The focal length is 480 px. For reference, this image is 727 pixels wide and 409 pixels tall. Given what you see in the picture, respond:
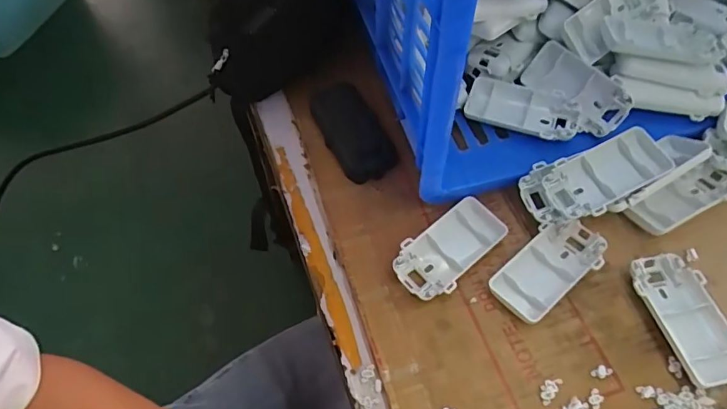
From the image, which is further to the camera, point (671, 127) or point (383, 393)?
point (671, 127)

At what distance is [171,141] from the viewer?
115.6cm

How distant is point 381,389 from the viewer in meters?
0.35

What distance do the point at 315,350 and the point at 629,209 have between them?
36.7 centimetres

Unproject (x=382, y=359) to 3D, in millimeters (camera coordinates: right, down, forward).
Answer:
(14, 114, 360)

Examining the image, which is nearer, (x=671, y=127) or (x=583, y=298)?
(x=583, y=298)

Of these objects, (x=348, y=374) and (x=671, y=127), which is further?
(x=671, y=127)

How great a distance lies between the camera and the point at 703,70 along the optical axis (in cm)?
40.9

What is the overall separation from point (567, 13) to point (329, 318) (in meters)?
0.34

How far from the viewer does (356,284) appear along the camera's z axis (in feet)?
1.30

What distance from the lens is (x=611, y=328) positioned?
1.195 feet

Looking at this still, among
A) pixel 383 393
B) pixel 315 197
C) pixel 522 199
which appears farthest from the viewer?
pixel 315 197

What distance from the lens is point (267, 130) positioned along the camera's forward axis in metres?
0.48

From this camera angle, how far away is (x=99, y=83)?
150.6 cm

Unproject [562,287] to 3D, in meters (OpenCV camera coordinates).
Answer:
(0.152, 0.063, 0.375)

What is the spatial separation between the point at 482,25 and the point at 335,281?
0.25 metres

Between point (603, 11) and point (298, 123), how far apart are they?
0.975 feet

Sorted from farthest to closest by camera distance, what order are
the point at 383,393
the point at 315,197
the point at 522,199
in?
the point at 315,197 > the point at 522,199 > the point at 383,393

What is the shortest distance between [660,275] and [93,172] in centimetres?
119.9

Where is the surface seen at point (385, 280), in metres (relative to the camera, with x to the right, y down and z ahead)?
(0.018, 0.061, 0.392)

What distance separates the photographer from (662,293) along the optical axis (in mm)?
373

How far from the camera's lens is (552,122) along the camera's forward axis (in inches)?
17.01

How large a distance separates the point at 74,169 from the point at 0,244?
0.23 meters
